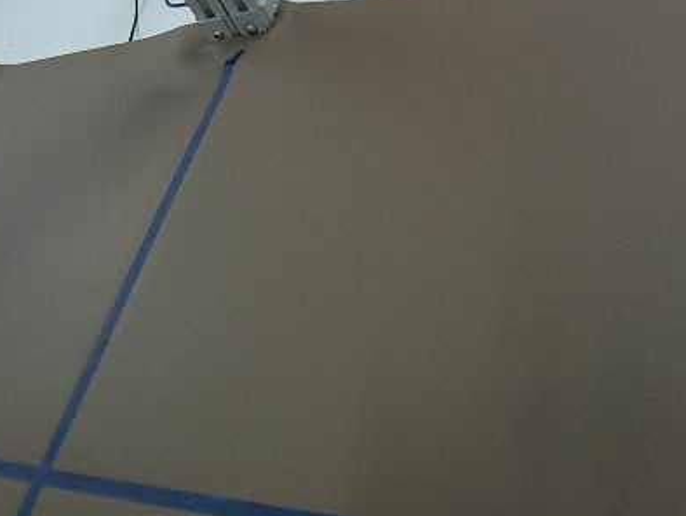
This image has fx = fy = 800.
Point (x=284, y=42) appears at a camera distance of 25 in.
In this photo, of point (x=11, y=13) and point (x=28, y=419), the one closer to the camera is point (x=28, y=419).
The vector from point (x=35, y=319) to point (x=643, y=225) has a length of 16 in.
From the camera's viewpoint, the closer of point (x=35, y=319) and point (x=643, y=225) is point (x=643, y=225).
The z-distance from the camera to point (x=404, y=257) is 18 in.
